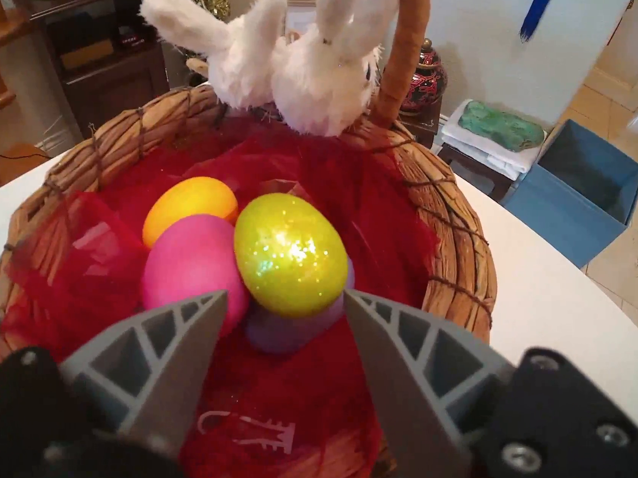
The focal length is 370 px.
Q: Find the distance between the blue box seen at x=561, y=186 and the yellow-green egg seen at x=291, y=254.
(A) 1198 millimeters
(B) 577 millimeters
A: A
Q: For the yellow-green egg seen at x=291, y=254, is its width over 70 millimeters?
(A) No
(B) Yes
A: A
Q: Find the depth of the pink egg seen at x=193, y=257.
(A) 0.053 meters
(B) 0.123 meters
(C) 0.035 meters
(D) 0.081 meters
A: B
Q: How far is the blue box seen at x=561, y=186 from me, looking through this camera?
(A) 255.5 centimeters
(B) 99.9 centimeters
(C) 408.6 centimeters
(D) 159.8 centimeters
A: B
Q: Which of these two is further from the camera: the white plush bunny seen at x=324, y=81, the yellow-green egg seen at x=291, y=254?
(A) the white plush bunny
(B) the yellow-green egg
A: A
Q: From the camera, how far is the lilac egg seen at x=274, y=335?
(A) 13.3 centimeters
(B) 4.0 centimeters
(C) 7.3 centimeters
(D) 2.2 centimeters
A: A
